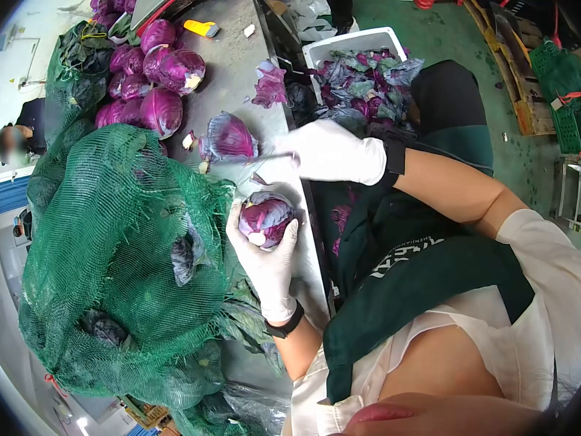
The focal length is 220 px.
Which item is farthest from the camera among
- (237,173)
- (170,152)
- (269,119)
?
(170,152)

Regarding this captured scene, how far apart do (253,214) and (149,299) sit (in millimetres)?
365

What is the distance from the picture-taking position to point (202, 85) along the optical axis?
385mm

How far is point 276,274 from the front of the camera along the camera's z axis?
0.30 metres

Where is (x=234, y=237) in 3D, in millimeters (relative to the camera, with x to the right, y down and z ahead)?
(-79, 27, 305)

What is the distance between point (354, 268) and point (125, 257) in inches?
22.91

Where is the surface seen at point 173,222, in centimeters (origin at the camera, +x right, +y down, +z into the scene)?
(-27.7, 1.1, 48.1)

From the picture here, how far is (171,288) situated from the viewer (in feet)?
1.47

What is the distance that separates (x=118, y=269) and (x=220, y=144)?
441 mm

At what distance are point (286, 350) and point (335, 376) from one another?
0.15 m

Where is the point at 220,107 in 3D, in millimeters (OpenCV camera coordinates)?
(-141, -219, 392)

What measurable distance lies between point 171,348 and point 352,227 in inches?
19.05

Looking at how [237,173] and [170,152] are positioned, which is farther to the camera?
[170,152]

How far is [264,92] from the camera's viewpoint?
1.129 ft

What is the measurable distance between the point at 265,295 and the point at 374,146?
24.8 centimetres

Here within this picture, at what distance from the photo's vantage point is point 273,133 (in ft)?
1.19

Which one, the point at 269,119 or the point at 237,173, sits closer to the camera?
the point at 269,119

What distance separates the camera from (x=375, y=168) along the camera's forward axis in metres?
0.25

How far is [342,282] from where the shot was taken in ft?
1.49

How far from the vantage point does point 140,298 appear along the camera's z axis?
0.42m

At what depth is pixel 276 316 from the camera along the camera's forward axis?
308 mm

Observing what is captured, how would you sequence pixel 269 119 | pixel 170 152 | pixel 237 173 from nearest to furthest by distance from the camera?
pixel 269 119
pixel 237 173
pixel 170 152

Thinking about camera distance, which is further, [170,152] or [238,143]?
[170,152]
